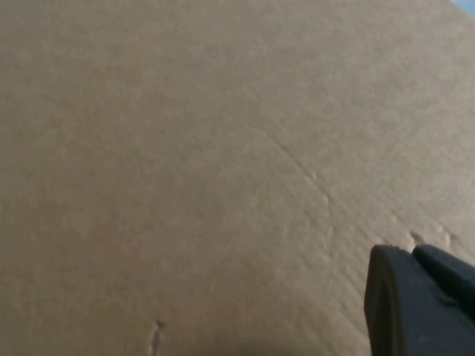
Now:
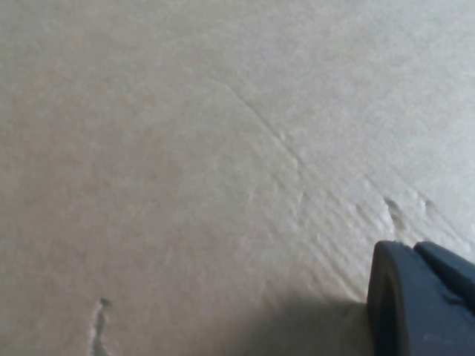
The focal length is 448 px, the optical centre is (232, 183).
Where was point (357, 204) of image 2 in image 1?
[384, 237]
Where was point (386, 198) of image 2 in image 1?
[412, 232]
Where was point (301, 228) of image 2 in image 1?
[331, 260]
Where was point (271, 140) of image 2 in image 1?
[303, 180]
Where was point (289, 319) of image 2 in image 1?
[320, 342]
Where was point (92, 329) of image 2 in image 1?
[150, 346]
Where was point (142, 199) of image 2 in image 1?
[190, 234]
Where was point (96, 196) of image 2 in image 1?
[153, 232]
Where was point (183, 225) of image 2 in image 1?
[226, 257]
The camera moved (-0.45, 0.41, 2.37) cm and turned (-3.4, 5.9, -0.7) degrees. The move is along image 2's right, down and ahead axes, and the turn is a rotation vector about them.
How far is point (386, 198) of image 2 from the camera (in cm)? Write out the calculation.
In image 1: (412, 232)
Lens distortion: small
Without the rotation = (412, 232) rotated by (3.4, -5.9, 0.7) degrees = (359, 206)
Parallax in x = 359 − 386 = -27 px
Pixels from centre = 359 − 232 = 127 px
Depth = (focal length × move right − pixels from centre × move ahead) / parallax = (448 × (-0.45) − 127 × 2.37) / (-27) = (-201.6 − 300.99) / (-27) = -502.59 / (-27) = 18.6 cm
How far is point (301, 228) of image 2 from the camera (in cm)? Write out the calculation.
In image 1: (331, 260)
Lens distortion: small
Without the rotation = (331, 260) rotated by (3.4, -5.9, 0.7) degrees = (282, 233)
Parallax in x = 282 − 301 = -19 px
Pixels from centre = 282 − 232 = 50 px
Depth = (focal length × move right − pixels from centre × move ahead) / parallax = (448 × (-0.45) − 50 × 2.37) / (-19) = (-201.6 − 118.5) / (-19) = -320.1 / (-19) = 16.8 cm
